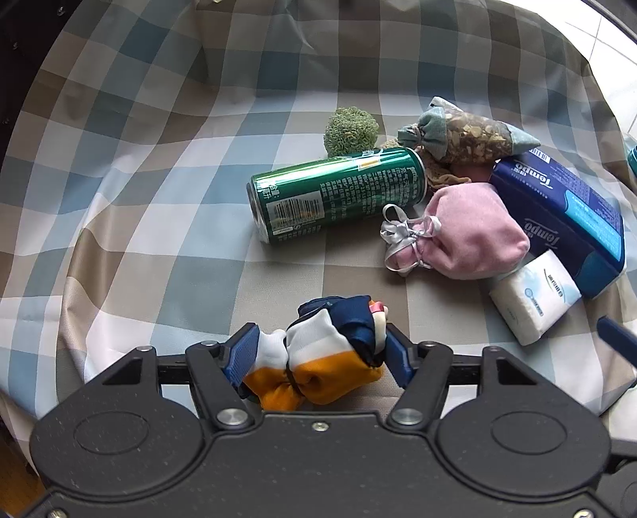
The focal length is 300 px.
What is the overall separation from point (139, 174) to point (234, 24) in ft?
0.881

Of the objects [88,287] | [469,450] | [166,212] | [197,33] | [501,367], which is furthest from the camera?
[197,33]

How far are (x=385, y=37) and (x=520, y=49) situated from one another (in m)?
0.251

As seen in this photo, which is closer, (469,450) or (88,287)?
(469,450)

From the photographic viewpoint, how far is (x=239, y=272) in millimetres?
228

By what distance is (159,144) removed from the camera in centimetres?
35.7

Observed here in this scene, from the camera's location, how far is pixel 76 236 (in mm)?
254

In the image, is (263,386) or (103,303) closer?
(263,386)

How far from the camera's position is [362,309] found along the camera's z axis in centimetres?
13.4

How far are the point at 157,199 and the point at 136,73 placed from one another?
0.781 feet

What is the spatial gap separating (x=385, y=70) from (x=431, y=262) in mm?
345

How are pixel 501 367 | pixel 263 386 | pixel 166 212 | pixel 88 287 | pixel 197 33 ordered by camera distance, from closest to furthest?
pixel 501 367, pixel 263 386, pixel 88 287, pixel 166 212, pixel 197 33

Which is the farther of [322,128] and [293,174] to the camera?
[322,128]

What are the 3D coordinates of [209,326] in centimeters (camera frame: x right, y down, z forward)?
(-8.2, 4.9, 20.3)

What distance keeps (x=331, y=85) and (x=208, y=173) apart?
248 mm

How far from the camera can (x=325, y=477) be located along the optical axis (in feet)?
0.143

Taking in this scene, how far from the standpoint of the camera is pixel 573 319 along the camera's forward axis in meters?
0.194

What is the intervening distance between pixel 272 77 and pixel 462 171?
32.6cm

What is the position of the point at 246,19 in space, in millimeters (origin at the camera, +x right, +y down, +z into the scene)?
(-114, -363, 329)

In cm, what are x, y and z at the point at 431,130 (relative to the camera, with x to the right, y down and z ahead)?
(9.7, -11.5, 23.3)

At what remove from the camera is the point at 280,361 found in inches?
5.28

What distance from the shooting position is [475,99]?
0.392 m

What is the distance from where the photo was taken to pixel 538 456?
0.125 feet
